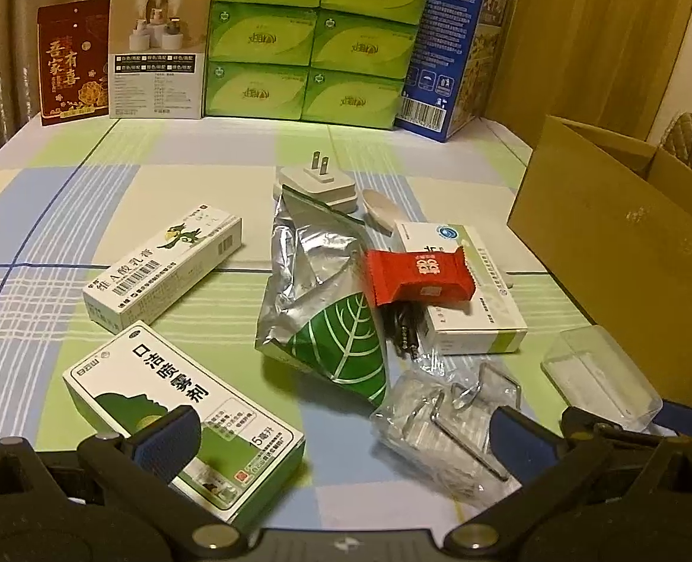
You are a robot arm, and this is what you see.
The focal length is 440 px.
- what is distance of pixel (x=418, y=8) to the camera
- 49.4 cm
- what is distance of pixel (x=68, y=226) to the camera
- 32.7 cm
- what is distance of pixel (x=500, y=337) to the camera
- 28.6 cm
- what is distance of pixel (x=559, y=398) to the camera
- 27.3 cm
- what is distance of pixel (x=362, y=87) to the camera
- 56.4 cm
- what is distance of pixel (x=257, y=183) to the camera
- 42.9 cm
- Tell me the distance from the viewpoint to pixel (x=12, y=49).
- 102.3 cm
